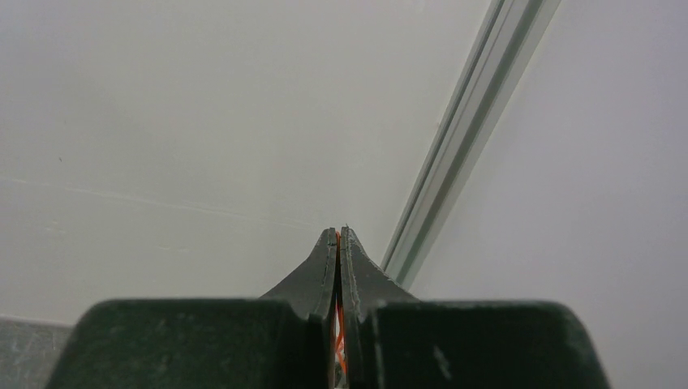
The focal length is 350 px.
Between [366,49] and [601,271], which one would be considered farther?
[366,49]

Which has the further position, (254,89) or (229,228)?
(229,228)

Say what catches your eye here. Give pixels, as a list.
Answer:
- thin orange cable (341, 333)

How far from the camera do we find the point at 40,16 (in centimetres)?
24.6

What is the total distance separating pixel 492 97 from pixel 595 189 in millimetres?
114

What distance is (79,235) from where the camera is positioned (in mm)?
367

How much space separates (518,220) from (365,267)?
15.2cm

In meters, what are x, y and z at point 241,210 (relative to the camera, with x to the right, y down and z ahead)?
(-0.101, 0.015, 0.349)

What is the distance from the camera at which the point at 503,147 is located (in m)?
0.24

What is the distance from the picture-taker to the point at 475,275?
250 mm

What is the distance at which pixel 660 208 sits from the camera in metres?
0.13

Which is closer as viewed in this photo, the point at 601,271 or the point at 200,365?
the point at 200,365

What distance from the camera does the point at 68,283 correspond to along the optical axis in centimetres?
41.2

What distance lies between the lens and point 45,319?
1.488 ft

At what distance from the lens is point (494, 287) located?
22.6 cm

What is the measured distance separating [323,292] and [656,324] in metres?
0.13

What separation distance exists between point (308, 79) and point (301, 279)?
21.5 cm

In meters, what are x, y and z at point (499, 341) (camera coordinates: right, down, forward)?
(0.014, 0.013, 0.031)
